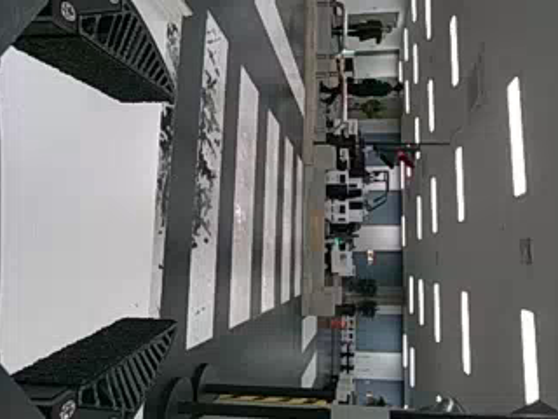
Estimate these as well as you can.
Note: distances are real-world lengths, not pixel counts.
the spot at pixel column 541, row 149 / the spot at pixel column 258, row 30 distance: 9.8 ft
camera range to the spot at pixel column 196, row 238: 8.2 ft
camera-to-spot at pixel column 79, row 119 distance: 1.5 ft
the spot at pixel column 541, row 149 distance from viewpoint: 10.7 ft
